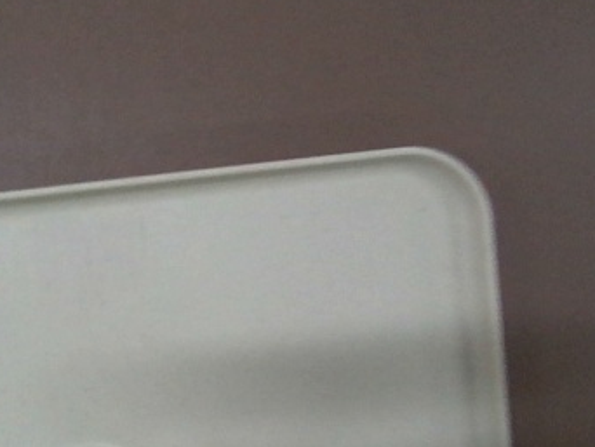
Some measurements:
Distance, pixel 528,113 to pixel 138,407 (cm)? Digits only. 21.2
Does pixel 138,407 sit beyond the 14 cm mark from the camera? yes
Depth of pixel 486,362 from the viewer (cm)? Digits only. 30.0
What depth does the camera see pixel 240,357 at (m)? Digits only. 0.287
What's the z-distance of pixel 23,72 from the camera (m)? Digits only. 0.281
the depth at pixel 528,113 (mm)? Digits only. 310
